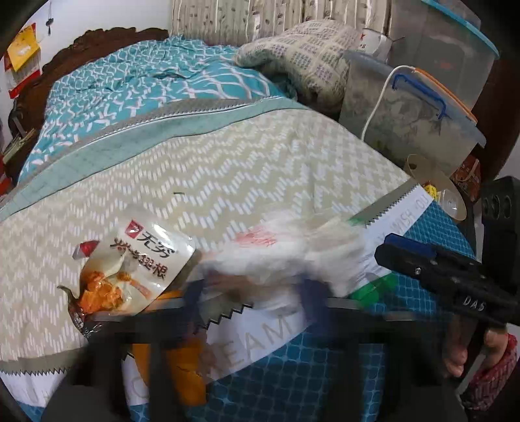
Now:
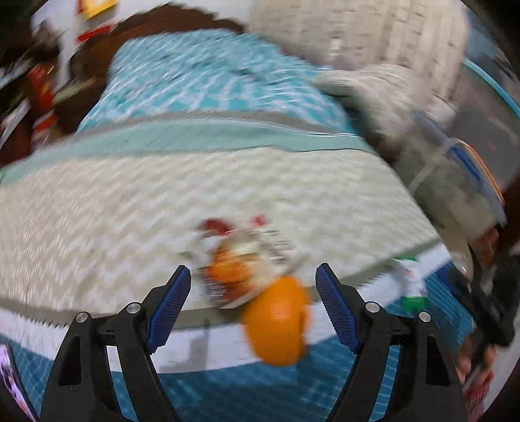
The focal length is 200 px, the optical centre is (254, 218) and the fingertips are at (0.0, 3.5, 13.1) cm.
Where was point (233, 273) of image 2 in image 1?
[101, 301]
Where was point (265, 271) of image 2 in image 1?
[138, 291]
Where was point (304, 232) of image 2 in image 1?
[203, 223]
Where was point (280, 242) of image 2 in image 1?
[155, 250]
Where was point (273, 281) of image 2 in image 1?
[150, 300]
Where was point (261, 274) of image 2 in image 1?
[131, 296]
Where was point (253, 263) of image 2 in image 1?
[122, 284]
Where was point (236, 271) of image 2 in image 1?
[105, 298]
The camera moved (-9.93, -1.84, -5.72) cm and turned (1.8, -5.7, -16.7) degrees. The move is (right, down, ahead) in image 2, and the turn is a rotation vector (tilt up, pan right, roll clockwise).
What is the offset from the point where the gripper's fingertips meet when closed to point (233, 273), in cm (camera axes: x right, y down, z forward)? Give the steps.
Same point in image 1: (101, 301)
Lens distortion: too large to triangulate
Depth by eye ≈ 17.2 cm
Right of the camera ≈ -1.9 cm
Down from the camera ≈ 4.9 cm
From the fingertips = (right, down, depth) - fingertips = (-1.9, 4.9, 17.2) - (0.0, 3.5, 13.1) = (-1.9, 1.4, 4.1) cm
Between the fingers? no
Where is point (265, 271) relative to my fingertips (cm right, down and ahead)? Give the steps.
Same point in image 1: (138, 291)
Lens distortion: too large to triangulate
Depth by eye ≈ 19.2 cm
Right of the camera ≈ 1.0 cm
Down from the camera ≈ 5.3 cm
From the fingertips = (right, down, depth) - fingertips = (1.0, 5.3, 19.2) - (0.0, 3.5, 13.1) = (1.0, 1.8, 6.1) cm
Between the fingers? no
